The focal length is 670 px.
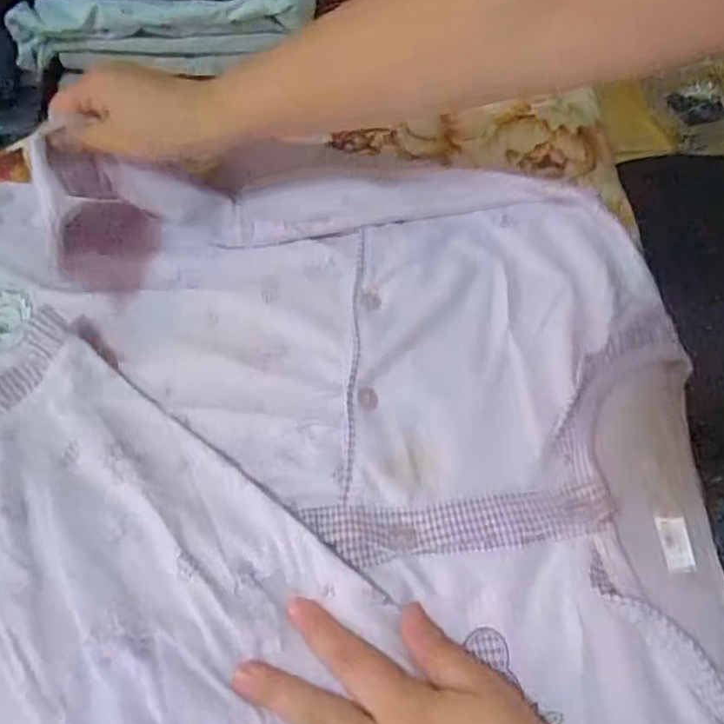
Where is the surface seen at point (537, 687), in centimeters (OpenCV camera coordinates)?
(8.5, 15.4, 34.6)

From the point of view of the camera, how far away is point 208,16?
49.7 cm

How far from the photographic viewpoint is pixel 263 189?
469mm

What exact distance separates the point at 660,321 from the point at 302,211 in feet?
0.833

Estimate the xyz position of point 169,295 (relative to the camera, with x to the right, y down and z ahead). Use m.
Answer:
(-0.133, -0.049, 0.462)

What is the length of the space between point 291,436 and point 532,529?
0.471 feet

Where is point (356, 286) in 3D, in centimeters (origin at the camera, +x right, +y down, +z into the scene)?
(-0.3, -5.3, 44.8)

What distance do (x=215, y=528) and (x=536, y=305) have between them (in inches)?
9.48

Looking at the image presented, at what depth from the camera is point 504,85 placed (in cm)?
31.6

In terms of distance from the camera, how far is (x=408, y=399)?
0.408 meters

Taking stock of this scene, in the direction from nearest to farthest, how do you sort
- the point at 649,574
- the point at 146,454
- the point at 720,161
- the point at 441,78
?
the point at 441,78, the point at 649,574, the point at 146,454, the point at 720,161

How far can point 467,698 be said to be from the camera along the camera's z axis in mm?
335

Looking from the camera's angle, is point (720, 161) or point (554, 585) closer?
point (554, 585)

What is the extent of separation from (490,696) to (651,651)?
3.18 inches

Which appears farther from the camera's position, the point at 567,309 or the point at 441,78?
the point at 567,309

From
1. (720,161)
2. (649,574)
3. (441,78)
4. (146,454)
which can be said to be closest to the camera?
(441,78)

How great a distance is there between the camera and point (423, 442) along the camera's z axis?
395 mm

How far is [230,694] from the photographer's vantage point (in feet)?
1.137

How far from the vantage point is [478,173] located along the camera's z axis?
1.555 ft

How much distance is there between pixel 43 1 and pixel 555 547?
52.9 centimetres

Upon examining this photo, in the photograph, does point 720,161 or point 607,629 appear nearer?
point 607,629

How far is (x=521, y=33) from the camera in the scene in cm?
29.6

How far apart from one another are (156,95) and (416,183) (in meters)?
0.188
